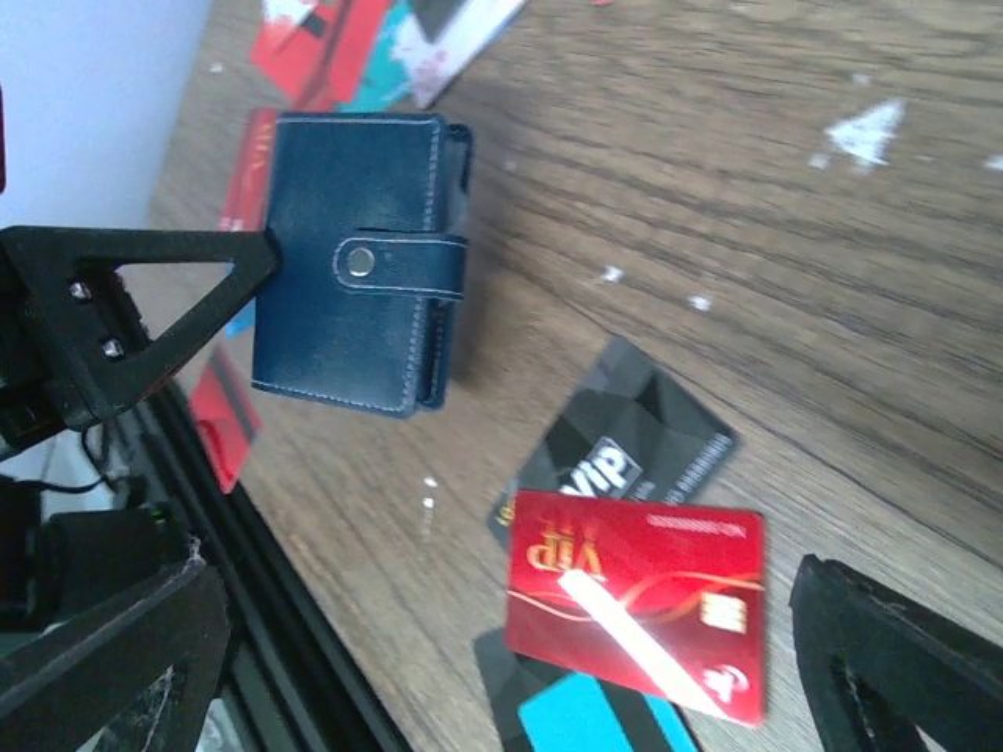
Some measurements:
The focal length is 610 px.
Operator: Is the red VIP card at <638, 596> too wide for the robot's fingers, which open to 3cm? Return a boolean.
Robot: true
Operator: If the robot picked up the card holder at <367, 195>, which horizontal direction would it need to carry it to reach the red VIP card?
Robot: right
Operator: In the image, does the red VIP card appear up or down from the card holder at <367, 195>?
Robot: down
